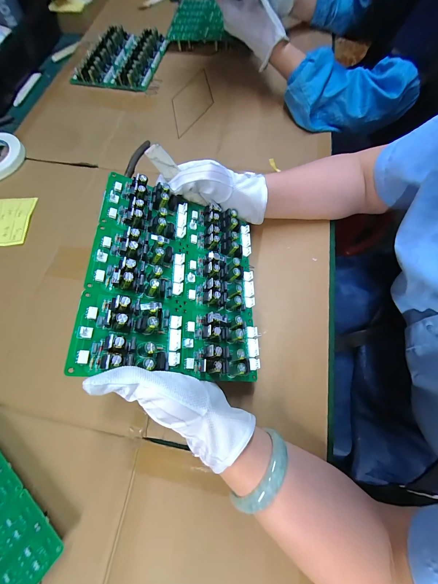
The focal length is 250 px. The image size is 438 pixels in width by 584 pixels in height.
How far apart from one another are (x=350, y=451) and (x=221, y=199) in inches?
18.17

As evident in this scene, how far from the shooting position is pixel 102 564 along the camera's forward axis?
24.2 cm

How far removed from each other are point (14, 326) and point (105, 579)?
0.997ft

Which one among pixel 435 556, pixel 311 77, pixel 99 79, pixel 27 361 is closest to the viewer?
pixel 435 556

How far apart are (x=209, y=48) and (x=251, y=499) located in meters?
0.848

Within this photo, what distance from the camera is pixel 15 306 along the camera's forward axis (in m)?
0.346

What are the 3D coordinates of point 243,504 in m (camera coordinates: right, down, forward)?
(0.021, 0.177, 0.205)

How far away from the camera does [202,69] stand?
575mm

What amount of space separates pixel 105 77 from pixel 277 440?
0.740 metres

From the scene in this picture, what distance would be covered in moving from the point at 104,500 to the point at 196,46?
2.825 feet

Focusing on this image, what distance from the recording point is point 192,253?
0.924ft

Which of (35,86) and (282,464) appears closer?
(282,464)

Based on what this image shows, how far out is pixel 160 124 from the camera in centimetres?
49.9

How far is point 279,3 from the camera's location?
20.36 inches

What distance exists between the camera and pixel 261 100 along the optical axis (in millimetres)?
505

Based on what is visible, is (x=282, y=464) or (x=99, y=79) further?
(x=99, y=79)

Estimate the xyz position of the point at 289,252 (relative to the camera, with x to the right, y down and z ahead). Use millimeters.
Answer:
(105, -59, 366)

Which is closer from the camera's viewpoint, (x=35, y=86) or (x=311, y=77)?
(x=311, y=77)

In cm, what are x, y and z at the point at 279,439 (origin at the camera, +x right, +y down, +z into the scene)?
(5.6, 13.6, 22.7)

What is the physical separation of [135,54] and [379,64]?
494 mm

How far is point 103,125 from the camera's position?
48.4 cm

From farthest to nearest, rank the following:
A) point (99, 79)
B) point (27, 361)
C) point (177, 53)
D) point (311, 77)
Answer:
point (177, 53) → point (99, 79) → point (311, 77) → point (27, 361)

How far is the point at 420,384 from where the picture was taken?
0.273 meters
